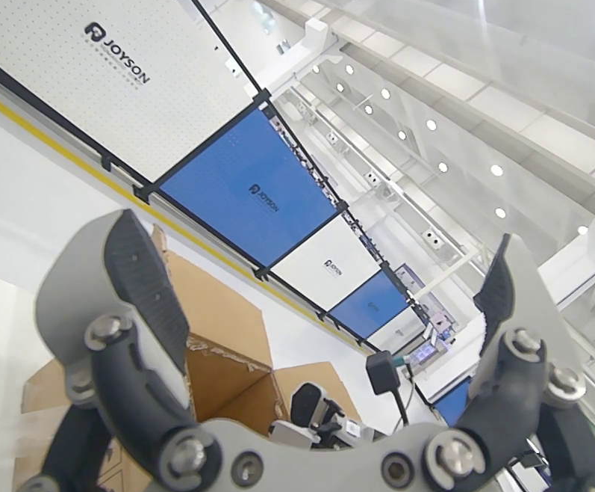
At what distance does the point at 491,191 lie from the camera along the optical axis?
29.961 feet

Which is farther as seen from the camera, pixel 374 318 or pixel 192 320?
pixel 374 318

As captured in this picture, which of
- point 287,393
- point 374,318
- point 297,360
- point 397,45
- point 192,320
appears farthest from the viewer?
point 397,45

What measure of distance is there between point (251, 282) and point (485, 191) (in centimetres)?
816.6

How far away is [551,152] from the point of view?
7.356 m

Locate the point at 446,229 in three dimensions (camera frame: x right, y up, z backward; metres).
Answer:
(3.910, 0.418, -9.134)

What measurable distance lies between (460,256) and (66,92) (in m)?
8.821

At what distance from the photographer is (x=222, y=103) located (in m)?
2.460

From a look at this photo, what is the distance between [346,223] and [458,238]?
6296 mm

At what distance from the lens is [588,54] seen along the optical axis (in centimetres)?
632.4

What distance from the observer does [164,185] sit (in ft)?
8.855

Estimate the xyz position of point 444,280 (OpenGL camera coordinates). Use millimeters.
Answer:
(3714, -879, -8846)

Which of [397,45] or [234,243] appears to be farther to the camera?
[397,45]

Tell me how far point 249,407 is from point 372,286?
461.3 cm

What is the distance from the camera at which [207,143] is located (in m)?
2.622

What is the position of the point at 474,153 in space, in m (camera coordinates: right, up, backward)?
(4.741, 2.465, -9.084)

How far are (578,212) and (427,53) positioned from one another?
5490 millimetres

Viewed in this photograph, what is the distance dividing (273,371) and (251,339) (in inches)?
2.56

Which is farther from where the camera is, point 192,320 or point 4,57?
point 4,57

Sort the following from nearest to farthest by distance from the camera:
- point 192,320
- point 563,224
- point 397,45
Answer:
point 192,320 < point 563,224 < point 397,45

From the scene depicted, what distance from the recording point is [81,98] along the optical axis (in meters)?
2.087

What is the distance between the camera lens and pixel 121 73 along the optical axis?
2078mm

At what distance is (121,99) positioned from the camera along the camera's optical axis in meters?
2.179
